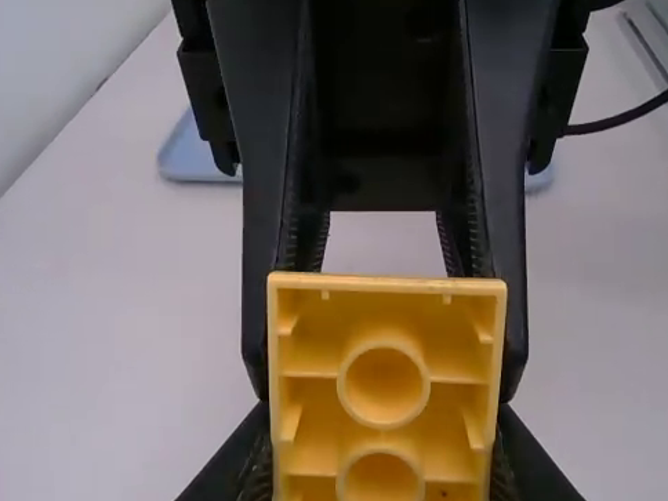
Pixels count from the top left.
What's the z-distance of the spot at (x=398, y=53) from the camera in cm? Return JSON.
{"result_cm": 12.3}

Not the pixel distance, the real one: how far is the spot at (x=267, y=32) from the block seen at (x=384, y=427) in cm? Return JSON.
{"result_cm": 7.6}

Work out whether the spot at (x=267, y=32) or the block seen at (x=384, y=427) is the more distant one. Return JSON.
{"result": "spot at (x=267, y=32)"}

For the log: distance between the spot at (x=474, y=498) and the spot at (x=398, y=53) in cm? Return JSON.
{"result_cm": 9.4}

